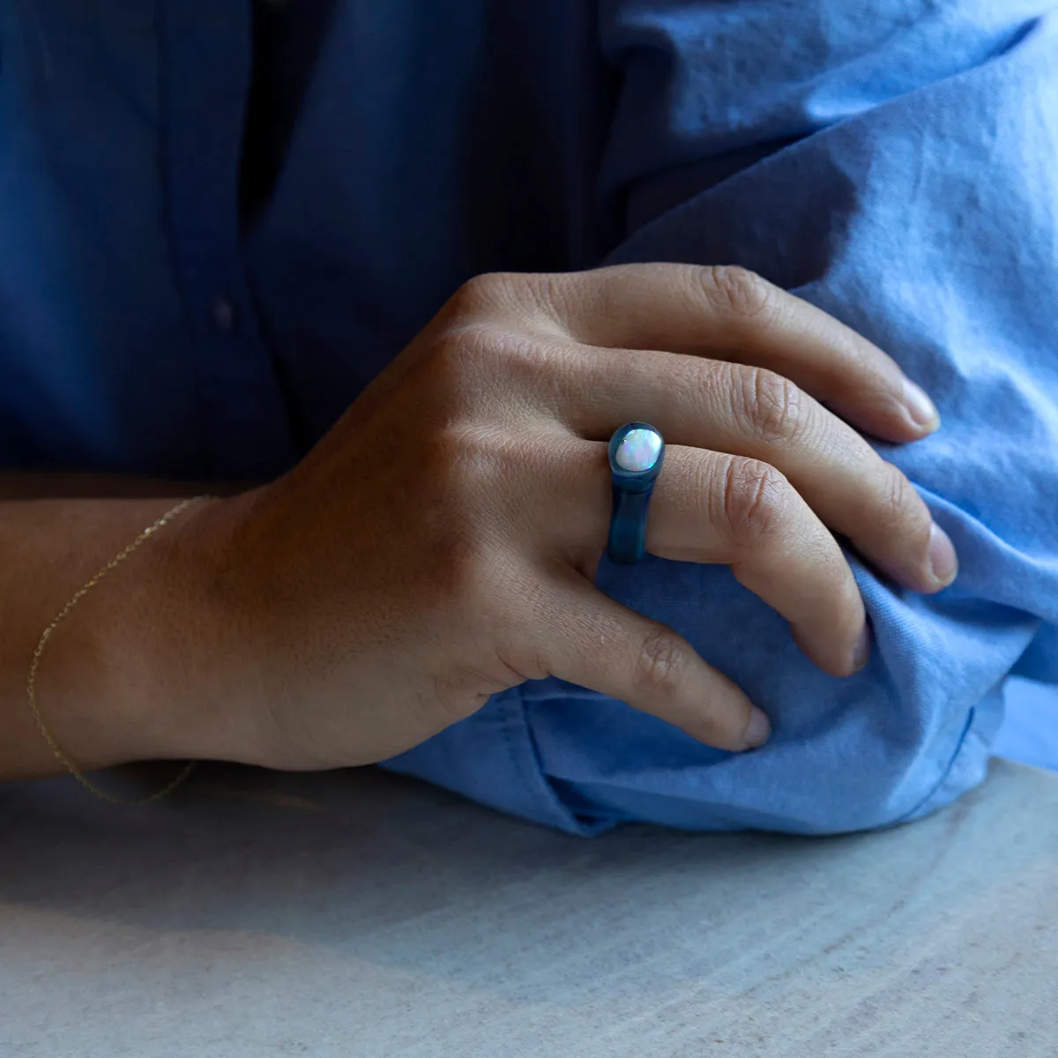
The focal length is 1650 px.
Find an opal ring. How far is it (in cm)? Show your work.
Position in the image: (631, 488)
Edge pixels: (624, 565), (639, 422)
Size in the image = sqrt((639 - 624)**2 + (565 - 422)**2) = 144 px
Actual size ~ 2.4 cm
Depth = focal length * actual size / size in the image = 1650 * 2.4 / 144 = 27.5 cm
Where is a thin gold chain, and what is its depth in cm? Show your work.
Position in the image: (48, 636)
Edge pixels: (83, 784), (169, 509)
Size in the image = sqrt((169 - 83)**2 + (784 - 509)**2) = 288 px
Actual size ~ 5.7 cm
Depth = focal length * actual size / size in the image = 1650 * 5.7 / 288 = 32.7 cm
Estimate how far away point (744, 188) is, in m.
0.307
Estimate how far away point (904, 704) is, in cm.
29.1
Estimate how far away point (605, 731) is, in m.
0.315
